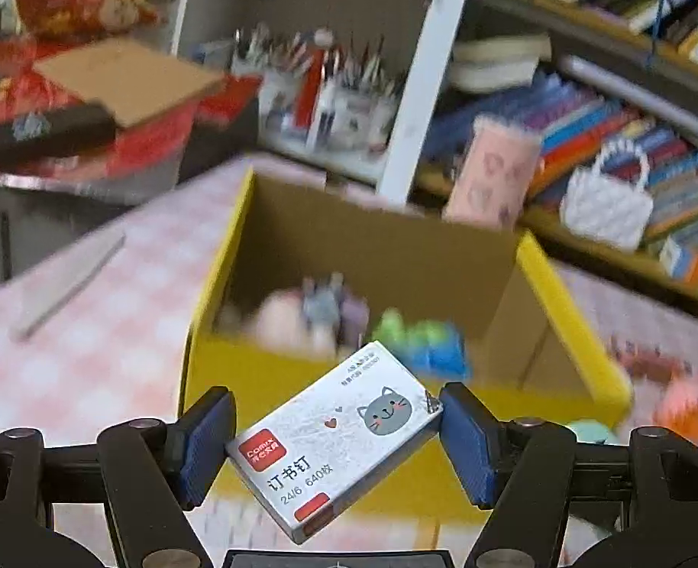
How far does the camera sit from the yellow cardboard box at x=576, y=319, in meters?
approximately 0.365 meters
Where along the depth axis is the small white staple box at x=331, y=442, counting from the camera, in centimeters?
approximately 13.0 centimeters
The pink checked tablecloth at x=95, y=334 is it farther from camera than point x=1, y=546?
yes
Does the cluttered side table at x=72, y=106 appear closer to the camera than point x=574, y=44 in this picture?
yes
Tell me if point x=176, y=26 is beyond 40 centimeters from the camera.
yes
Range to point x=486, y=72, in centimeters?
approximately 72.9 centimeters
